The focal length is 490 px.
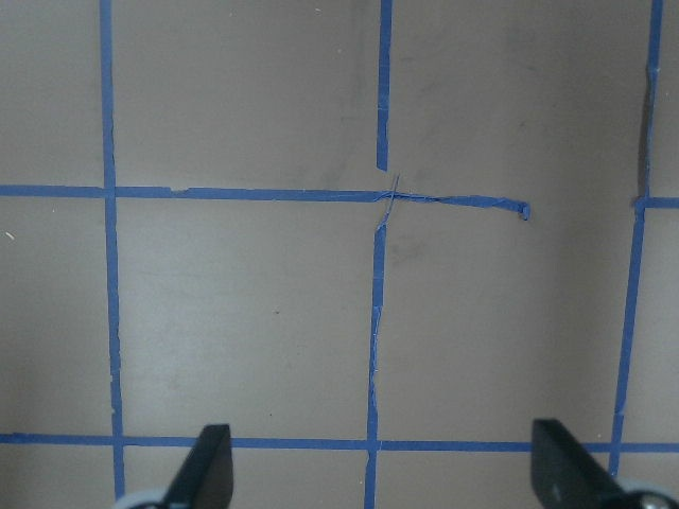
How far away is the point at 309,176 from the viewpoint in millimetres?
444

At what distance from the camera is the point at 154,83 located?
432 mm

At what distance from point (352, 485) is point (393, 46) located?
1.356 ft

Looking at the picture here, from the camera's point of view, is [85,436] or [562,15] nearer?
[562,15]

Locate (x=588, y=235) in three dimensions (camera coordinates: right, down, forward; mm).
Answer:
(228, -19, 453)

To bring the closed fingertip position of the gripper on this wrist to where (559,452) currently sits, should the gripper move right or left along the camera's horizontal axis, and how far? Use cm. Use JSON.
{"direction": "right", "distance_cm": 4.4}

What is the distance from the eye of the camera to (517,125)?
0.44 meters

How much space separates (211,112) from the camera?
436 mm

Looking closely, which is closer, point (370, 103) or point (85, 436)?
point (370, 103)

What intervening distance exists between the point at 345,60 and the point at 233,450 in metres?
0.38

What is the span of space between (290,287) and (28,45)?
0.31 m

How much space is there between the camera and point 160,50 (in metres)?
0.43

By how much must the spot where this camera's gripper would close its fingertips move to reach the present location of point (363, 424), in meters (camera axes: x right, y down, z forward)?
(0.010, 0.105, 0.314)

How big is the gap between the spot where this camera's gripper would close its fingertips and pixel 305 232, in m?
0.30

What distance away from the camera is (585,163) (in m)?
0.44

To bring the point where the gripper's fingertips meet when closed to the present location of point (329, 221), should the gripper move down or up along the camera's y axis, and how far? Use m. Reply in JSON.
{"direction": "up", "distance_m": 0.090}

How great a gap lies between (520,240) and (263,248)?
23.6cm

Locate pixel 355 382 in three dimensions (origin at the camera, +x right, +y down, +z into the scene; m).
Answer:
(0.015, 0.120, 0.469)

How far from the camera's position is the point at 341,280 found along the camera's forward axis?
45.6cm

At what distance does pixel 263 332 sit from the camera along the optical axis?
1.517 ft

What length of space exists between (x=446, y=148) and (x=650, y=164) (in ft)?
0.61

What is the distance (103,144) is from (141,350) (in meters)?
0.19

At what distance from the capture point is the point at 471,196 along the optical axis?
0.45 meters

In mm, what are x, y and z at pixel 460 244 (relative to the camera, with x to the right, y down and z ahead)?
(111, -11, 453)

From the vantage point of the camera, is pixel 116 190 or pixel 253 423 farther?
pixel 253 423
